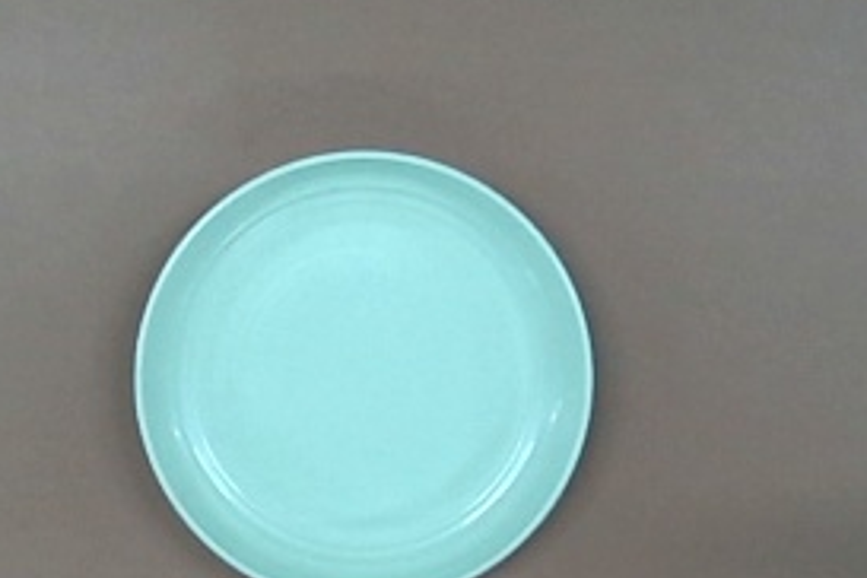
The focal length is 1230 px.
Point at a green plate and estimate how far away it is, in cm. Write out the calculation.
Position in the image: (363, 354)
Opposite edges: (138, 379), (592, 379)
Span in the image = 592 − 138 = 454 px
Actual span ≈ 19.9 cm
Depth = focal length × actual span ÷ span in the image = 1230 × 19.9 ÷ 454 = 53.9 cm
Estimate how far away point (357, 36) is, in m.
0.541
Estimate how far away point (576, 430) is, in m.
0.542
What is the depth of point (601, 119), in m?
0.545
